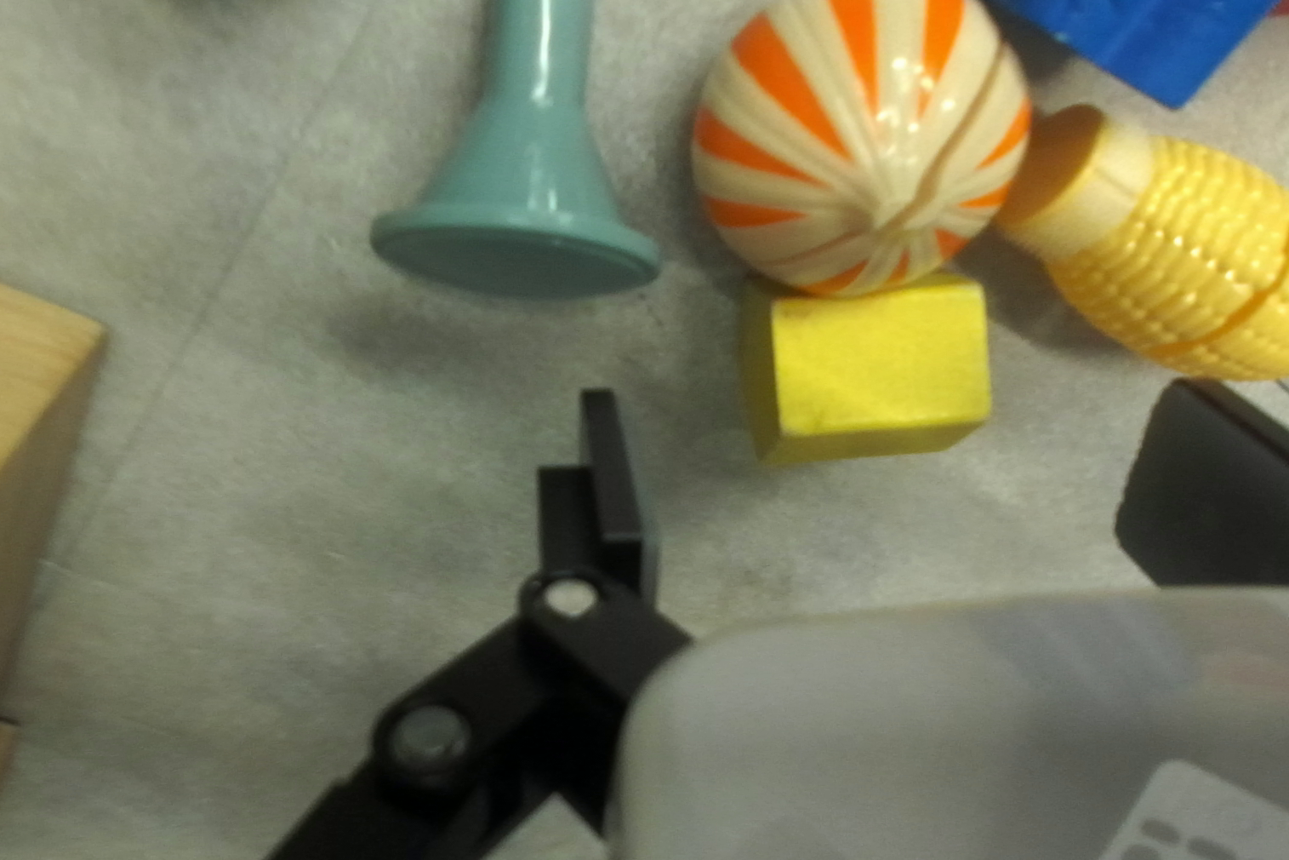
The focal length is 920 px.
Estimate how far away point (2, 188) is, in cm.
18.0
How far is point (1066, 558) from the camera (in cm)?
24.6
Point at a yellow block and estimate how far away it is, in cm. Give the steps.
Location: (875, 383)
Edge pixels: (740, 373), (988, 359)
Apparent span = sqrt((988 - 740)^2 + (373 - 359)^2) = 248 px
True span: about 4.7 cm
Depth = focal length * true span / apparent span = 920 * 4.7 / 248 = 17.4 cm
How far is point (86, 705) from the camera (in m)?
0.27
